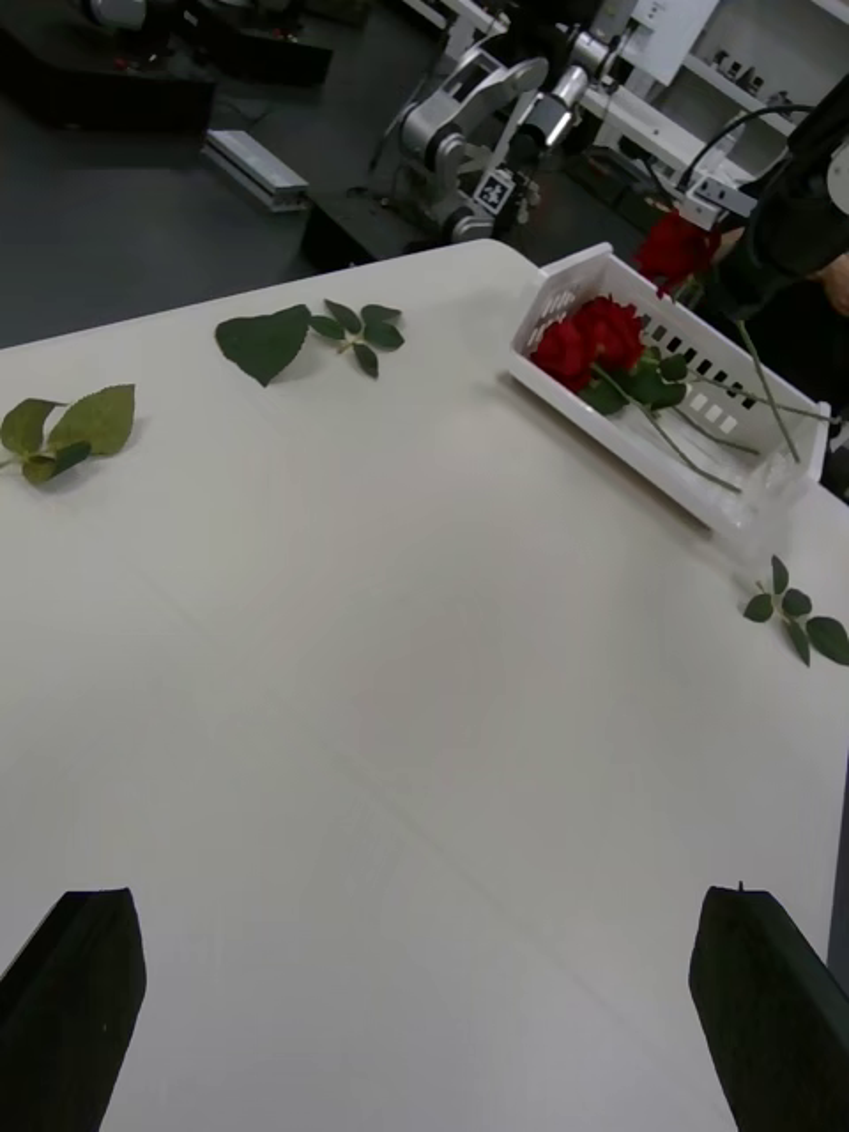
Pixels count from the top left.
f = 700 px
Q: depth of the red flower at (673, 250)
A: ~73.2 centimetres
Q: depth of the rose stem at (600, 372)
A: ~81.0 centimetres
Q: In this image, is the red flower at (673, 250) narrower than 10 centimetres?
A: yes
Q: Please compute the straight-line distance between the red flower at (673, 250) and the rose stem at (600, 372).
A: ~14.6 centimetres
